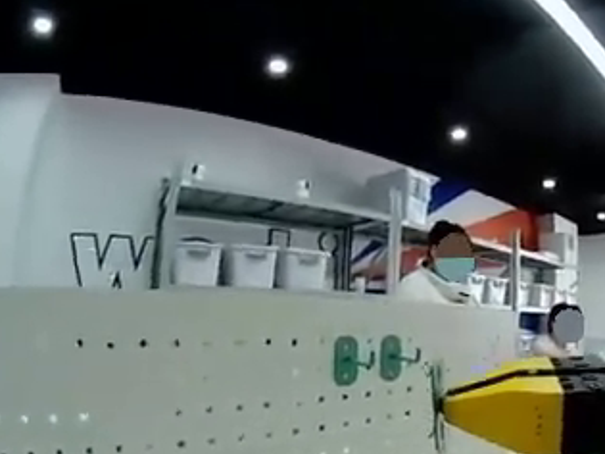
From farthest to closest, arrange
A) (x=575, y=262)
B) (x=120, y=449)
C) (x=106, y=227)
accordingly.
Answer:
(x=575, y=262), (x=106, y=227), (x=120, y=449)

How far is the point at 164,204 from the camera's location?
2.640 metres

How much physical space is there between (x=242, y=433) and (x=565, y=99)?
3433mm

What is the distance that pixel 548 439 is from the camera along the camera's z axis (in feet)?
0.342

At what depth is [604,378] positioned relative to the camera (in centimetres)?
10.8

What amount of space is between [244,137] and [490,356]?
2.840m

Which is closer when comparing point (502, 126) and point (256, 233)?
point (256, 233)

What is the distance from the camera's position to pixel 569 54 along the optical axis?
2228mm

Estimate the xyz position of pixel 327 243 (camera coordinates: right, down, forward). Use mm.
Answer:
(198, 130, 3227)

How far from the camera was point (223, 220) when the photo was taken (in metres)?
2.854

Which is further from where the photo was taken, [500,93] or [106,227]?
[500,93]

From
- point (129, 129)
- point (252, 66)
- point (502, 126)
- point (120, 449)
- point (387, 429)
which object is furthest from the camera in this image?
point (502, 126)

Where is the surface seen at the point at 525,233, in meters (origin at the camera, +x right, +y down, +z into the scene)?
(2.759, -0.003, 4.576)

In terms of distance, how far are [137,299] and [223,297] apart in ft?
0.231

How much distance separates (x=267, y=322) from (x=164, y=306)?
8.8 cm

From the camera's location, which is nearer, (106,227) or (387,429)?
(387,429)

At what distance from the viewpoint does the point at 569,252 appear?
4.161 metres

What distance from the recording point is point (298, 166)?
10.602ft

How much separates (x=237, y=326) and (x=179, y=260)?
1913mm

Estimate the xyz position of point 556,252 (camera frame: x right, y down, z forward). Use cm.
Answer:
(299.5, 20.4, 419.0)

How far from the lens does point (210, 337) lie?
0.305 m

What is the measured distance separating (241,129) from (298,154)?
1.695 feet

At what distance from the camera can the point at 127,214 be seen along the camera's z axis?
8.402ft
